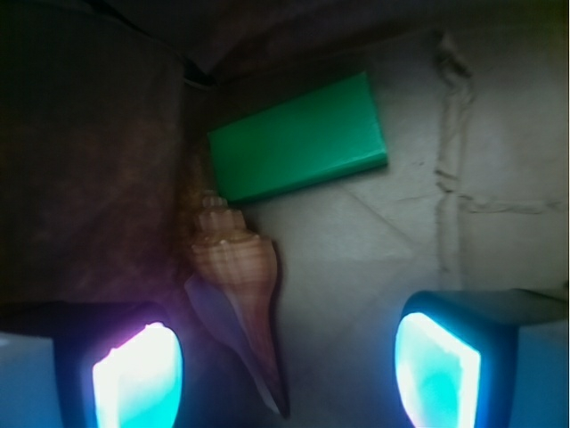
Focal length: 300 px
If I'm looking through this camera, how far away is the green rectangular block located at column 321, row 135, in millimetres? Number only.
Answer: 99
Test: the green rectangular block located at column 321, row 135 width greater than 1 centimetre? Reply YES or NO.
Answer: YES.
